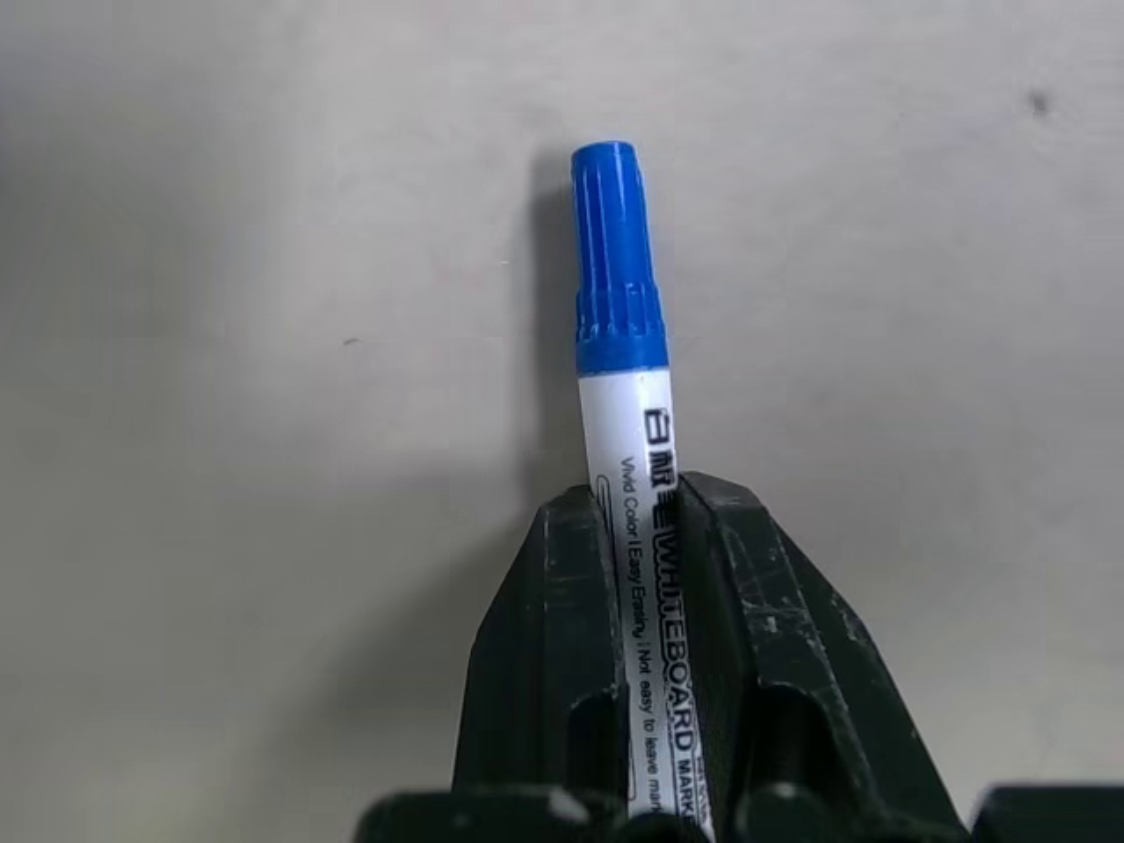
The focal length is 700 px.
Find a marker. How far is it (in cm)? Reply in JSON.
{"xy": [622, 334], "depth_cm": 9.4}
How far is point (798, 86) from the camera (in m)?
0.104
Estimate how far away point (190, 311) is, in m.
0.099
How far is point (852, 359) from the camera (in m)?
0.108
